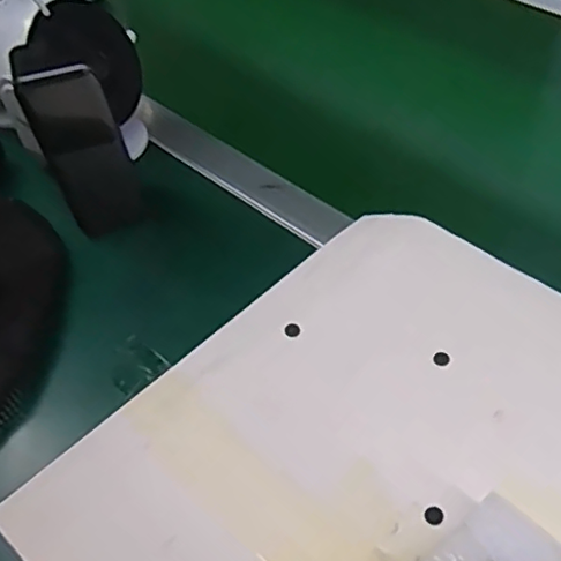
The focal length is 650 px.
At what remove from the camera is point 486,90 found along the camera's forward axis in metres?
1.65

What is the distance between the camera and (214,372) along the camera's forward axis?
424 mm

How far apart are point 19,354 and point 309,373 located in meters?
0.19

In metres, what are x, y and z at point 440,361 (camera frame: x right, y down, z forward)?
(0.104, 0.053, 0.410)

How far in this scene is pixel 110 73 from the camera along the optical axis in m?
0.57

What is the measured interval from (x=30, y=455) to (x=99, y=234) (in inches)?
7.39

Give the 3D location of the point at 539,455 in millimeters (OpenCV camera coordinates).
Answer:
(150, 101, 354)

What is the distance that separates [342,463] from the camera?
368 millimetres

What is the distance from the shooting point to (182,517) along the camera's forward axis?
0.36 metres

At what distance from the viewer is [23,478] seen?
392 millimetres

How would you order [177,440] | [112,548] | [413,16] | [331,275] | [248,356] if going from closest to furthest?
[112,548]
[177,440]
[248,356]
[331,275]
[413,16]

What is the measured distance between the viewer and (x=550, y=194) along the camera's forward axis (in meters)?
1.46

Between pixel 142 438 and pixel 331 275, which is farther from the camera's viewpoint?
pixel 331 275

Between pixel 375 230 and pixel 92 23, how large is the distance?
276 mm

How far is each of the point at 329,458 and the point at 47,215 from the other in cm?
31.7

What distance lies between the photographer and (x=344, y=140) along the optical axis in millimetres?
1954

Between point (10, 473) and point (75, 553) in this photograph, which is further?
point (10, 473)

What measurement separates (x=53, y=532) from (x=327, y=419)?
16.4 cm

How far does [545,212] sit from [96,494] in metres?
1.35

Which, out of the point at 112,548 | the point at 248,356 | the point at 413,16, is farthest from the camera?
the point at 413,16

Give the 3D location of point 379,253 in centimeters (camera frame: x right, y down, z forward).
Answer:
(7.4, -1.9, 48.1)

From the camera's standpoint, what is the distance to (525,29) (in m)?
1.52

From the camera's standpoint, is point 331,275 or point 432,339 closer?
point 432,339
